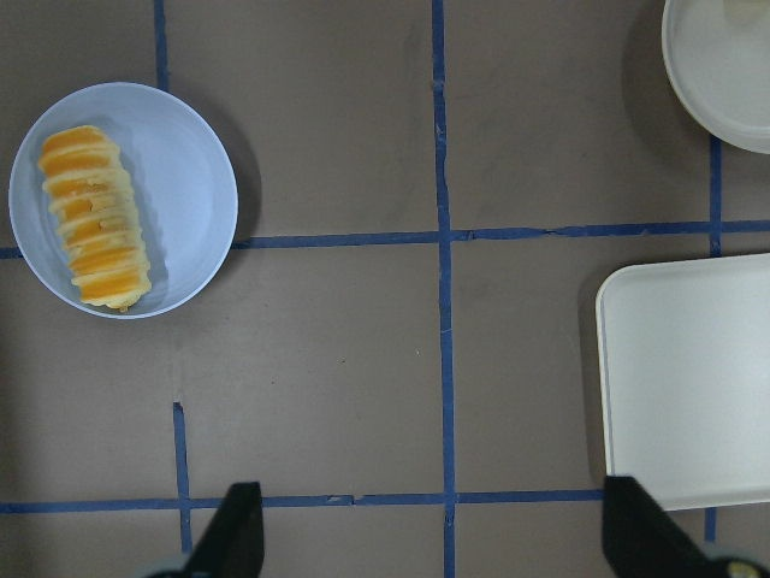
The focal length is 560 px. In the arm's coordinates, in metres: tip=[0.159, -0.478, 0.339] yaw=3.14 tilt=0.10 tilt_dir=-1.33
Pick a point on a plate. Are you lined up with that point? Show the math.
Plate: at (175, 159)
Going straight down, the gripper lands at: (412, 349)
Offset right in the image ~ -0.205 m
Offset up in the image ~ 0.174 m
Image right, in the arm's axes = (cos(yaw), sin(yaw)) = (cos(3.14), sin(3.14)) = (-1.000, 0.002)
Image up, in the arm's axes = (-sin(yaw), cos(yaw)) = (-0.002, -1.000)
Move = offset right * image right + offset up * image up = -0.205 * (-1.000, 0.002) + 0.174 * (-0.002, -1.000) = (0.205, -0.174) m
New position = tip + move = (0.159, -0.478) + (0.205, -0.174) = (0.364, -0.652) m
Distance to move = sqrt(0.205**2 + (-0.174)**2) = 0.269 m
Lined up (within 0.02 m)? 0.269 >= 0.02, so no
